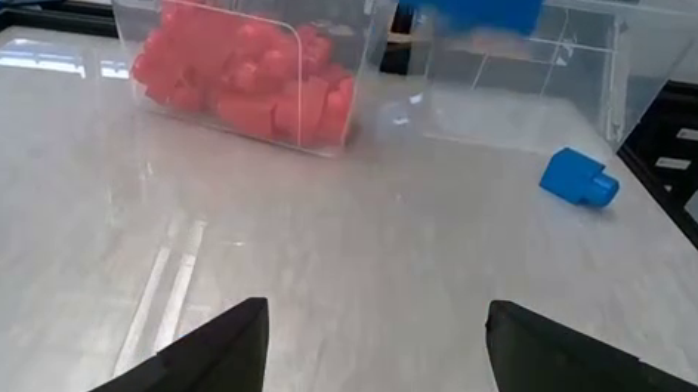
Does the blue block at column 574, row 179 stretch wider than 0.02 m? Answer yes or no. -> Yes
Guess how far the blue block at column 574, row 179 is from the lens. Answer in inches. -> About 16.4 in
